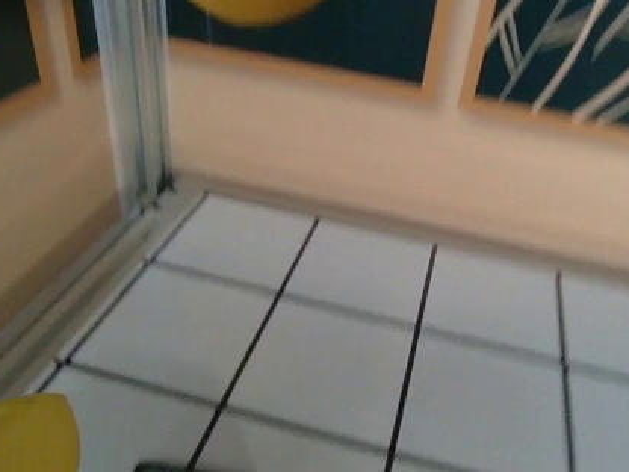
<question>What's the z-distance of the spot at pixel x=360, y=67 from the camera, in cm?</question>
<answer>46.7 centimeters</answer>
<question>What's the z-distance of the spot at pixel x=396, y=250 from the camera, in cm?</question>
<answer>47.7 centimeters</answer>
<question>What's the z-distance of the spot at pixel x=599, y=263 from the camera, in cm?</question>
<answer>48.3 centimeters</answer>
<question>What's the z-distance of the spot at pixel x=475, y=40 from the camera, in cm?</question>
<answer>43.0 centimeters</answer>
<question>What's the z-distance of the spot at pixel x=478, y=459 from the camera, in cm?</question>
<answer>33.1 centimeters</answer>
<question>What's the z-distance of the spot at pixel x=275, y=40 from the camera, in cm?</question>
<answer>47.6 centimeters</answer>
